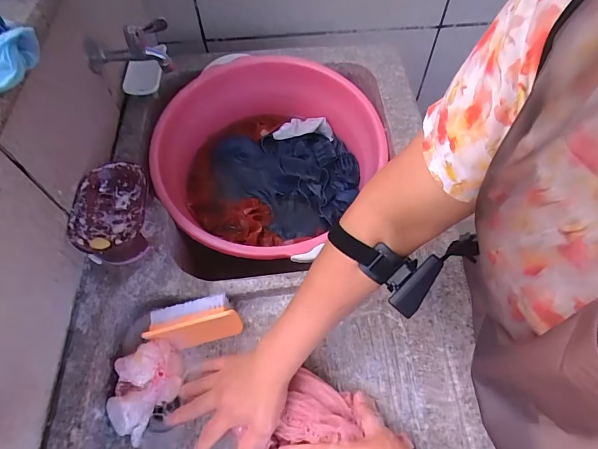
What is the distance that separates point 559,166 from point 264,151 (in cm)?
67.2

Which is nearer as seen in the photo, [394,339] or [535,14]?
[535,14]

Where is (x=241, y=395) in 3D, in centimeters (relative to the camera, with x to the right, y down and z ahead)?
(-6.9, 20.2, 44.5)

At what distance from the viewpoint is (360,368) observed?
51.2cm

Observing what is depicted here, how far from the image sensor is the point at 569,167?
0.204 meters

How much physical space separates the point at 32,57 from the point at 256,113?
540 millimetres

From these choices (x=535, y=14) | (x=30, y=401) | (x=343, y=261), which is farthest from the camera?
(x=30, y=401)

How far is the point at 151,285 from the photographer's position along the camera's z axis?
1.859 ft

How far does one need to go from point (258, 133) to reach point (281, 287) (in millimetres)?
429

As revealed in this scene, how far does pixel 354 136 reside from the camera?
36.46 inches

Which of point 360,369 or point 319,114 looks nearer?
point 360,369

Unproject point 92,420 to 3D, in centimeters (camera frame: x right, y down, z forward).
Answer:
(-25.7, 24.5, 47.0)

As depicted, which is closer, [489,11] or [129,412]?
[129,412]

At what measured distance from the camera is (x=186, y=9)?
970mm

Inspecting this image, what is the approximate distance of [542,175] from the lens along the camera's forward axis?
215mm

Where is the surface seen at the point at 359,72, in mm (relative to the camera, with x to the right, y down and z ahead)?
(132, -332, 823)

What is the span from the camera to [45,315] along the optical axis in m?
0.468

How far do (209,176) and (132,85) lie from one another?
0.730 feet

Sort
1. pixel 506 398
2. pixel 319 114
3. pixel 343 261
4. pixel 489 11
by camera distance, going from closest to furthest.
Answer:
pixel 506 398 → pixel 343 261 → pixel 319 114 → pixel 489 11

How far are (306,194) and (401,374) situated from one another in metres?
0.395

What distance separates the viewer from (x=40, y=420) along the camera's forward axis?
0.440 m

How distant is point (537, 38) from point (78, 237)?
554 millimetres

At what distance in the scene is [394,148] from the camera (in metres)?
0.690
